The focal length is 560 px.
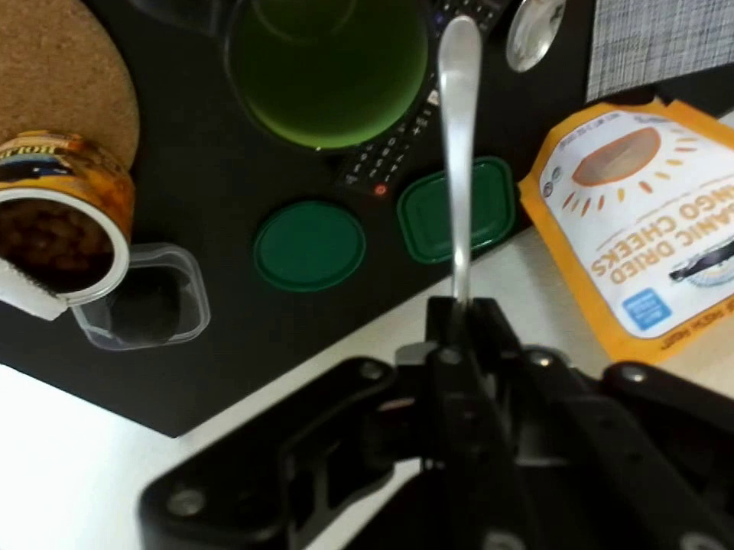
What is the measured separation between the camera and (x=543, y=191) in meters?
0.42

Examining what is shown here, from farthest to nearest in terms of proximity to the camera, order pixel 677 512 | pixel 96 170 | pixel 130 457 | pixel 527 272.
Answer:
pixel 130 457 > pixel 527 272 > pixel 96 170 > pixel 677 512

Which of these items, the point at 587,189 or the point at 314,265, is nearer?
the point at 587,189

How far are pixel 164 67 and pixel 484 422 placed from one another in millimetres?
302

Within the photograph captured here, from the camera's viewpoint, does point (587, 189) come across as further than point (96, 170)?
Yes

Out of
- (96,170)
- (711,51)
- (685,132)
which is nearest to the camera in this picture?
(96,170)

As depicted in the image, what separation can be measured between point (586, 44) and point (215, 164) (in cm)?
25.9

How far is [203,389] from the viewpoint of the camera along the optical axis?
1.784 feet

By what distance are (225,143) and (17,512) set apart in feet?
1.82

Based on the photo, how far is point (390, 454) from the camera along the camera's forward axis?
0.12 m

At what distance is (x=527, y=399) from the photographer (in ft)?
0.39

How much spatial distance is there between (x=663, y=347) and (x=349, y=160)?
0.707 ft

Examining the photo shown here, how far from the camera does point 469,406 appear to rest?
0.336 ft

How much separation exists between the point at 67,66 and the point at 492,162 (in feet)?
0.93

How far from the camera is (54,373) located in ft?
1.57

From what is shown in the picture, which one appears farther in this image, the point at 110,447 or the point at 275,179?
the point at 110,447

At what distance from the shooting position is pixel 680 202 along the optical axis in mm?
330

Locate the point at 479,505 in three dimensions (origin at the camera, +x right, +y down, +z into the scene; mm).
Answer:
(15, 31, 75)

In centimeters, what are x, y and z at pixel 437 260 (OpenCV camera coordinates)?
(6.0, -1.2, 47.9)

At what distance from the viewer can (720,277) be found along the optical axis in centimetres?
29.9

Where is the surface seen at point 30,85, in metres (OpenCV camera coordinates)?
(-0.185, -0.104, 0.306)

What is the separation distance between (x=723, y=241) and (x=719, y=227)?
0.033 feet

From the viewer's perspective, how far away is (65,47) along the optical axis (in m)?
0.30
